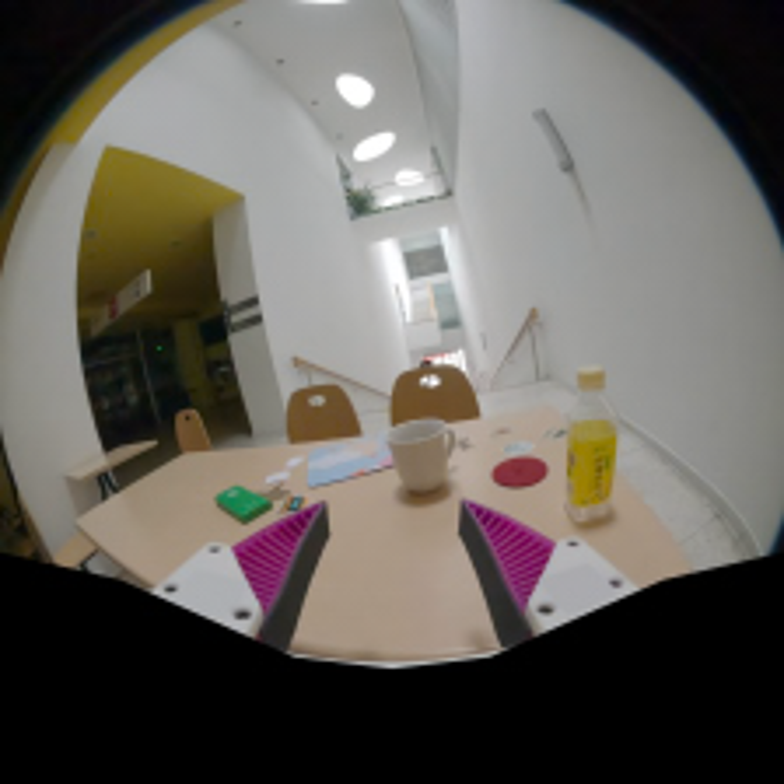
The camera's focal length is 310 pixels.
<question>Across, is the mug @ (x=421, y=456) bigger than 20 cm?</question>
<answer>No</answer>
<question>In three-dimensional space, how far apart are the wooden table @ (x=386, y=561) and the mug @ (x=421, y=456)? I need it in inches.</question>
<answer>6.2 in</answer>
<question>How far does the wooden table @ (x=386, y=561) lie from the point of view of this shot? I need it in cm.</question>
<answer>30.8 cm</answer>
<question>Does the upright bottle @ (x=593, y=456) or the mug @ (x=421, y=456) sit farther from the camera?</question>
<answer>The mug</answer>
